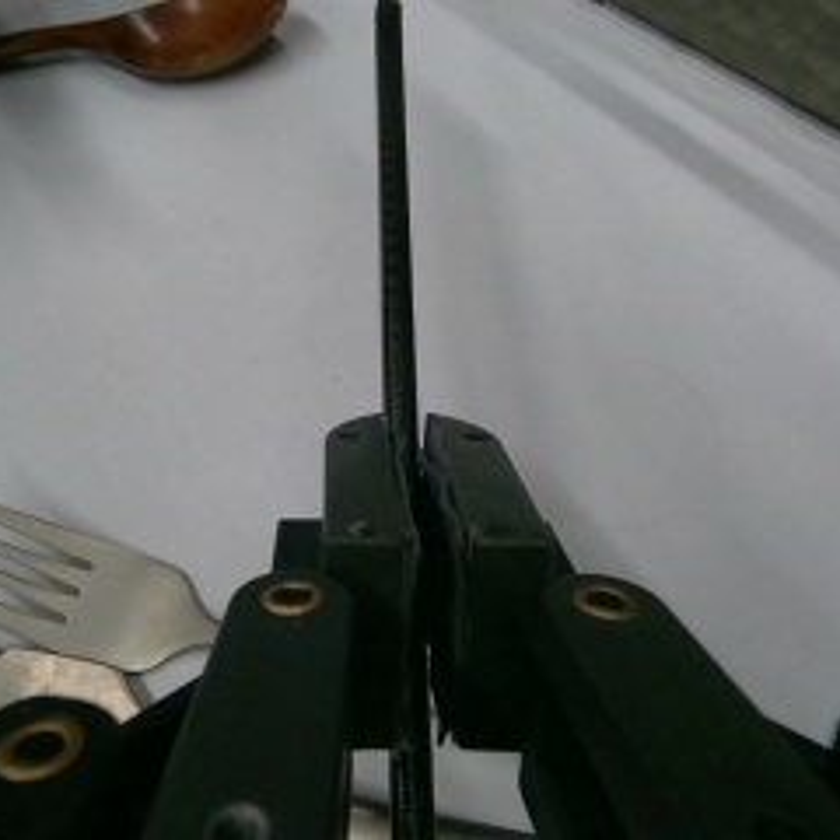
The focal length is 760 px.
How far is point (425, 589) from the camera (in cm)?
8.4
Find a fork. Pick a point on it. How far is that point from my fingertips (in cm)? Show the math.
Where the fingertips would meet: pixel (388, 464), depth: about 11.2 cm
Fork: pixel (120, 617), depth: about 15.1 cm
Ahead = object depth - fingertip depth = 15.1 - 11.2 = 3.9 cm
Right of the fingertips: about -5.0 cm
Down from the fingertips: about 3.3 cm
Total distance = sqrt(ahead^2 + right^2 + down^2) = sqrt(3.9^2 + (-5.0)^2 + 3.3^2) = 7.1 cm
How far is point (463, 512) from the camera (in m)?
0.08
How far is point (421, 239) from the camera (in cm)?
19.1
